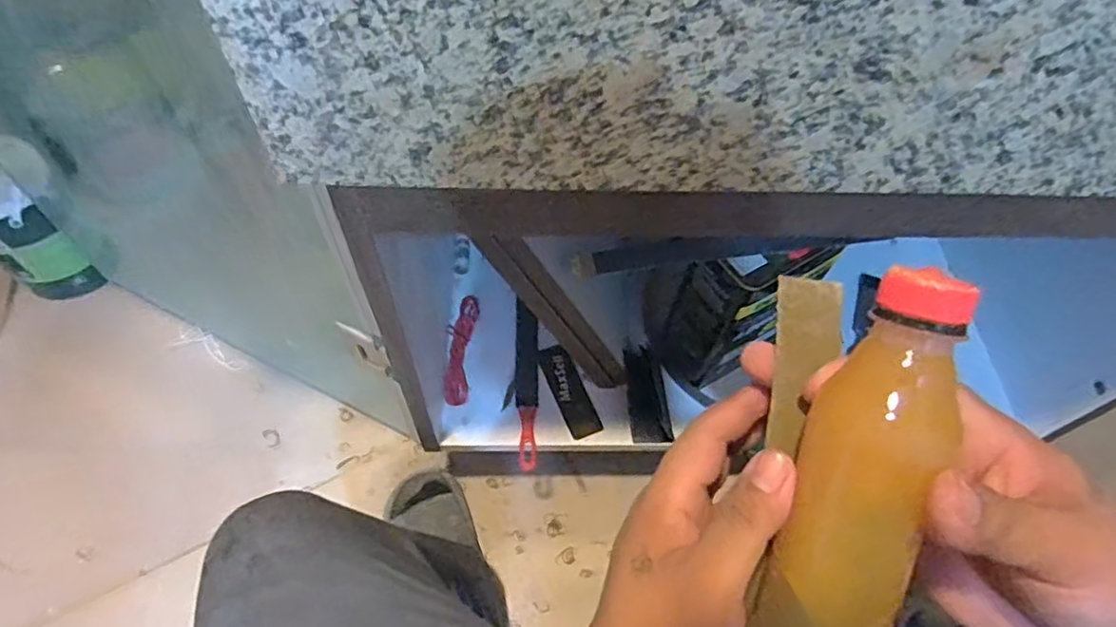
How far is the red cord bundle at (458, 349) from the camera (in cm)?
84.5
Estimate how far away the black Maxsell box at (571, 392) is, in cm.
82.9
